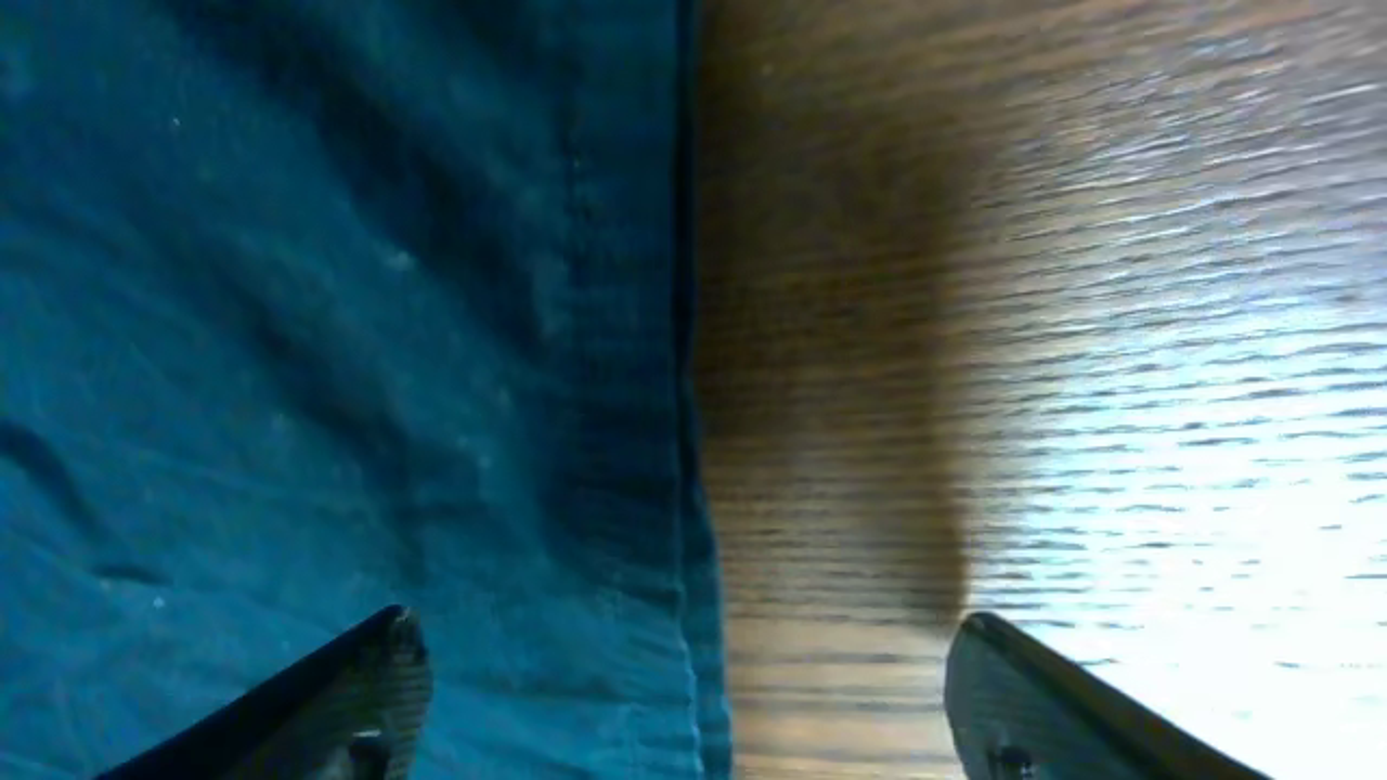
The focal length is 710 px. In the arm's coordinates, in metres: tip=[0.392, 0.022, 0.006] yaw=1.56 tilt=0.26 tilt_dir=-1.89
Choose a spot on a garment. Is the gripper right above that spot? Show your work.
Garment: pixel (326, 326)
Going straight down, the gripper lands at: (701, 604)
Error right in the picture ≈ -0.054 m
Error up in the picture ≈ 0.039 m
Picture right, in the arm's axes = (cos(yaw), sin(yaw)) = (cos(1.56), sin(1.56)) = (0.011, 1.000)
Picture up, in the arm's axes = (-sin(yaw), cos(yaw)) = (-1.000, 0.011)
Move = error right × picture right + error up × picture up = -0.054 × (0.011, 1.000) + 0.039 × (-1.000, 0.011) = (-0.040, -0.054) m
Goal = tip + move = (0.392, 0.022) + (-0.040, -0.054) = (0.352, -0.032) m
Distance to move = √((-0.040)² + (-0.054)²) = 0.067 m
Lined up (within 0.02 m)? 0.067 ≥ 0.02, so no
